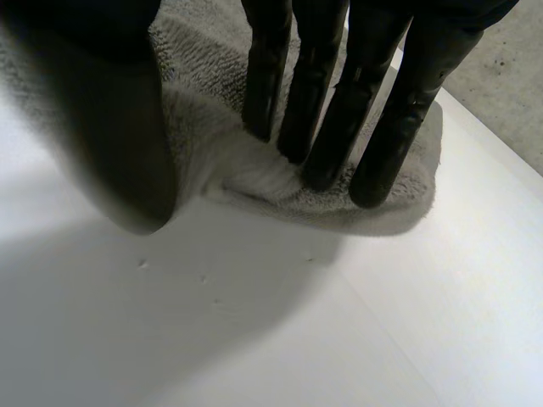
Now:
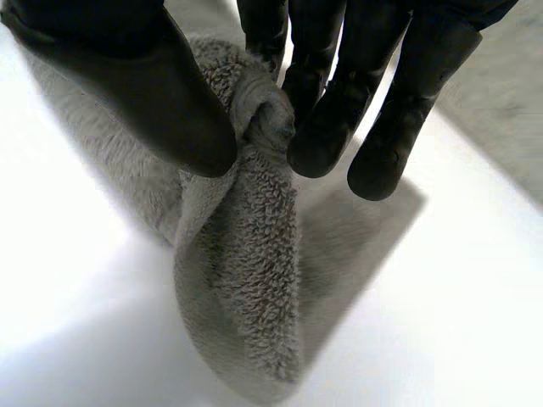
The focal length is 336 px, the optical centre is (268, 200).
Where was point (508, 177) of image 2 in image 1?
[497, 135]
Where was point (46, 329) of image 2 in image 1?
[35, 157]
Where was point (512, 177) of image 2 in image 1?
[501, 135]
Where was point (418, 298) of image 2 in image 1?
[446, 208]
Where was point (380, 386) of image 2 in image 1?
[429, 277]
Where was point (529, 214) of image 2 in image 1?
[520, 166]
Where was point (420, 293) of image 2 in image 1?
[447, 205]
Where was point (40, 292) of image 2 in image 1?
[25, 119]
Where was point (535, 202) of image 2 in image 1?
[523, 158]
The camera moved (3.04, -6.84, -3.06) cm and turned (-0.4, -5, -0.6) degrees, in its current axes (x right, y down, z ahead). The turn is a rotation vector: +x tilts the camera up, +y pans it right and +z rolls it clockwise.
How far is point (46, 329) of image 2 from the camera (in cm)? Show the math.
Match in image 1: (35, 157)
Lens distortion: small
With the camera's turn undone = (35, 157) rotated by (0.4, 5, 0.6) degrees = (76, 155)
Shift in y = 155 − 329 = -174 px
Pixels from centre = 155 − 200 = -45 px
Depth = (focal length × move down − pixels from centre × move ahead) / shift = (336 × (-6.84) − (-45) × (-3.06)) / (-174) = (-2298.24 − 137.7) / (-174) = -2435.94 / (-174) = 14.0 cm
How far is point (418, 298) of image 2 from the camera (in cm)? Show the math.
Match in image 1: (446, 208)
Lens distortion: small
With the camera's turn undone = (446, 208) rotated by (0.4, 5, 0.6) degrees = (485, 208)
Shift in y = 208 − 298 = -90 px
Pixels from centre = 208 − 200 = 8 px
Depth = (focal length × move down − pixels from centre × move ahead) / shift = (336 × (-6.84) − 8 × (-3.06)) / (-90) = (-2298.24 − (-24.48)) / (-90) = -2273.76 / (-90) = 25.3 cm
